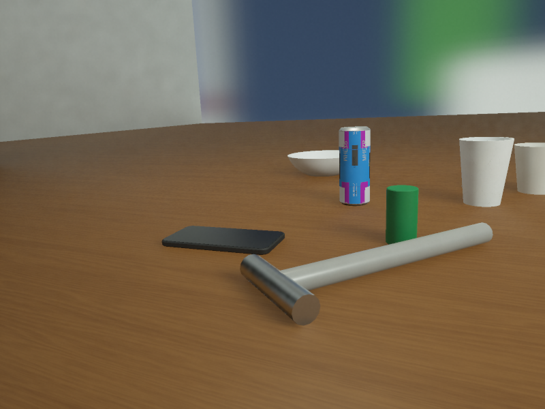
What's the camera's distance to the cylinder at (x=401, y=213)? Report lengths in cm.
49.0 centimeters.
The phone at (x=225, y=239) — depth? Report lengths in cm.
53.5 centimeters.
Now find how far the phone at (x=225, y=239) is from the cylinder at (x=401, y=213). Report lengths in cm.
22.4 centimeters.
the hammer at (x=349, y=268) vs the cup at (x=484, y=169), which is further away
The cup.
